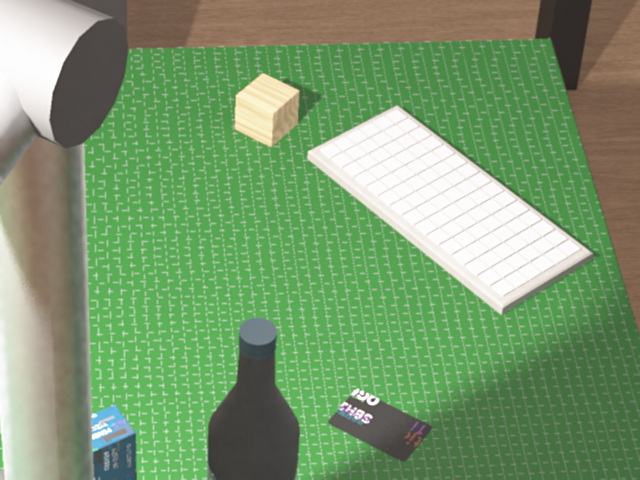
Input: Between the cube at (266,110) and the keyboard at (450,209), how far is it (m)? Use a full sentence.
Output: Between the keyboard at (450,209) and the cube at (266,110), the distance is 0.23m.
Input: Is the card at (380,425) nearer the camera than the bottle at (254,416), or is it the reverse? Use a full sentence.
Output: The card at (380,425) and the bottle at (254,416) differ in depth, and the closer of them is the bottle.
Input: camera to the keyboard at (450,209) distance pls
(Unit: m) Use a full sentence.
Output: The distance between the camera and the keyboard at (450,209) comes out to 2.17m.
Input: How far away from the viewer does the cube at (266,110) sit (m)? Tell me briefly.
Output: The depth of the cube at (266,110) is 2.22m.
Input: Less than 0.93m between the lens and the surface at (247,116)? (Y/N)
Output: N
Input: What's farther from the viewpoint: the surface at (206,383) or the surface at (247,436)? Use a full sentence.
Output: Of the two, the surface at (206,383) and the surface at (247,436), the farther is the surface at (206,383).
